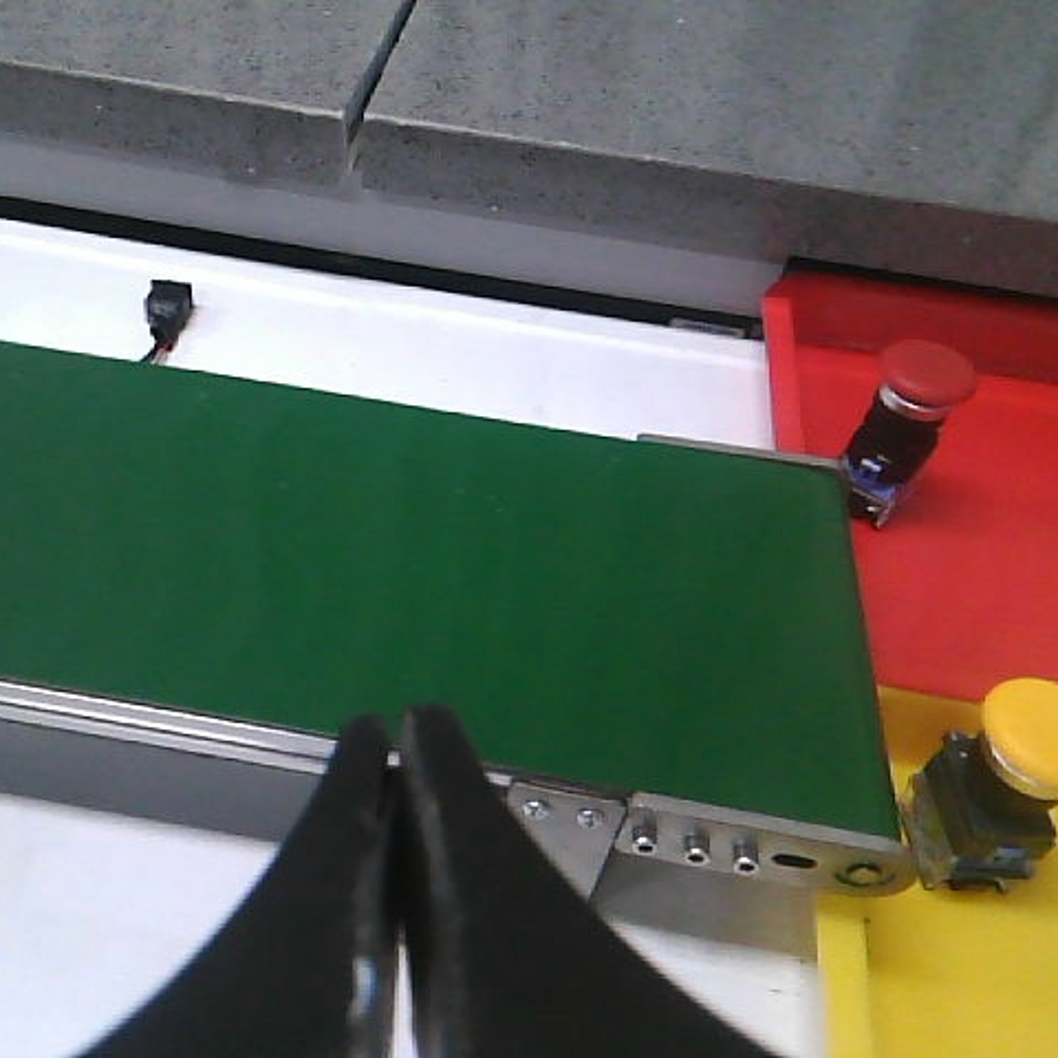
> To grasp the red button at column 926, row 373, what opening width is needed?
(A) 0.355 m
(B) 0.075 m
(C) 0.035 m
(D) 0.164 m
(C)
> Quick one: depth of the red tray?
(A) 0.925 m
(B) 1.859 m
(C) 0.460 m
(C)
